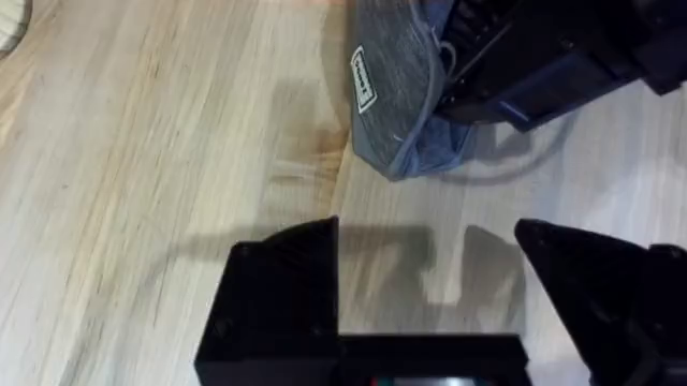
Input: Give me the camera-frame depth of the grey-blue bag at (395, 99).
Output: About 8.9 inches.
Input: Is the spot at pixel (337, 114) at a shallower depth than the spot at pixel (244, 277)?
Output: No.
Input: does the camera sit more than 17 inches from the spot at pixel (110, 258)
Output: No.
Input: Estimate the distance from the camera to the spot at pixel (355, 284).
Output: About 10.5 inches.
